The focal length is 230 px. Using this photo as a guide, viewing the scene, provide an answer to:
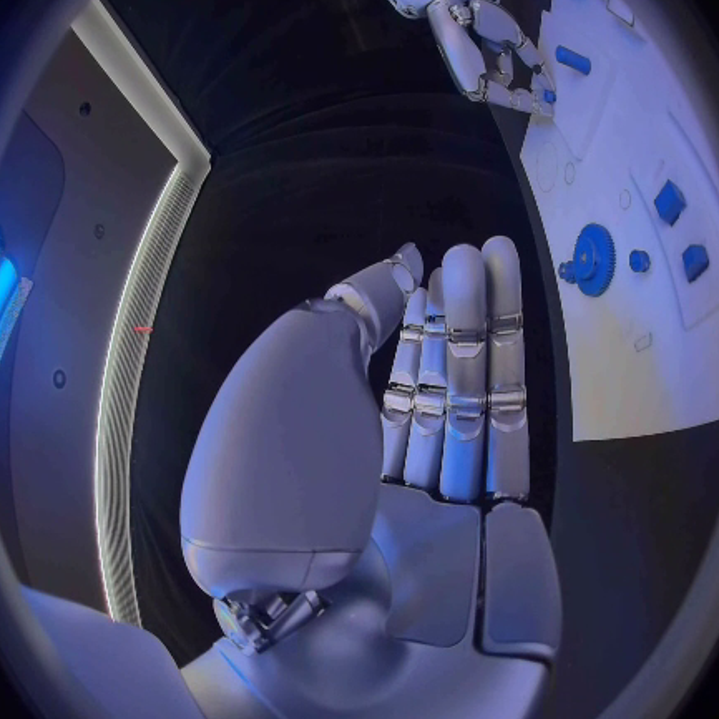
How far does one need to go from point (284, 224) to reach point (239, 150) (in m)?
0.836

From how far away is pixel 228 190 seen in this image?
0.981 meters

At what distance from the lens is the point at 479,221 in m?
0.530

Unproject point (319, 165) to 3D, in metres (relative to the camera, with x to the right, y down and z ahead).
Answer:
(-0.157, -0.607, 0.747)

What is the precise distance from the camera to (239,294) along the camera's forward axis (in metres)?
0.785

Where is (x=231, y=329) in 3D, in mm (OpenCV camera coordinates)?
(-487, -89, 775)

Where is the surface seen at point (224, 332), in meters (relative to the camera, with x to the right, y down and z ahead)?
(-0.525, -0.080, 0.787)

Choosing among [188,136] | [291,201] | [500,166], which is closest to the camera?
[500,166]

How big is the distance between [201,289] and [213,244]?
0.194 metres

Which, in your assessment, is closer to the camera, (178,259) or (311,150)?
(311,150)

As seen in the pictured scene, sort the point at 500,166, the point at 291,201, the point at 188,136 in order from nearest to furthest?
the point at 500,166 < the point at 291,201 < the point at 188,136

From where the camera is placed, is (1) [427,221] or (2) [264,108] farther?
(2) [264,108]

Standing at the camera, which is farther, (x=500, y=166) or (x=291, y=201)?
(x=291, y=201)

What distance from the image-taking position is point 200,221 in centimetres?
104.3

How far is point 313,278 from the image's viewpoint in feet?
2.201

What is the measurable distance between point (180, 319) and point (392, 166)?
1.133 meters

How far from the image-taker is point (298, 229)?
727 millimetres

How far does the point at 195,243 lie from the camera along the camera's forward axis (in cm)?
101.3

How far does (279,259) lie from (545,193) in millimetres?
758

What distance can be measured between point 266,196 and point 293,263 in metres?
0.375

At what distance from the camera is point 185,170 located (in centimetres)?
108.2

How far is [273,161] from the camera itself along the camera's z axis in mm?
867

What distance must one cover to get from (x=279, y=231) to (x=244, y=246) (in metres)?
0.191
